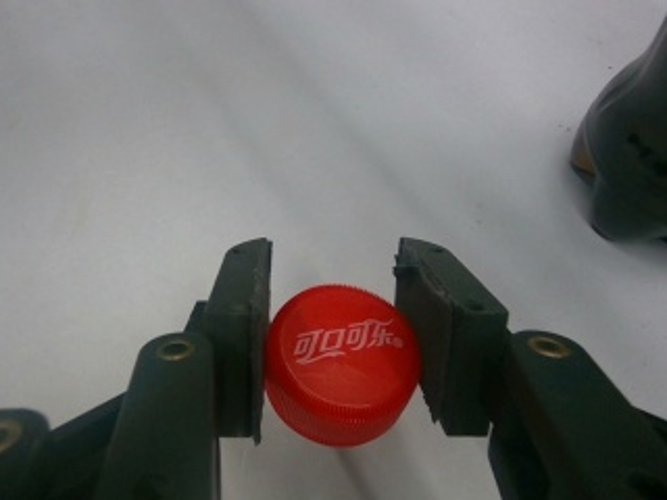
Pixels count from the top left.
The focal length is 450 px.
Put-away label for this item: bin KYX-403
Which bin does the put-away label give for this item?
KYX-403
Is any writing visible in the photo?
Yes, white lettering
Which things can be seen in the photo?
Red bottle cap, dark gripper jaws, dark object at upper right, pale surface
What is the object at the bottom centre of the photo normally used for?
Sealing a bottle
How far is the surface at (236,63) from me, looking through this camera? Give it in inches.
6.9 inches.
Depth of the surface at (545,46) from the viewer? Give it in inches.
7.0 inches.
Quick one: depth of the cap located at (342,365)? Give it in inches.
3.2 inches.
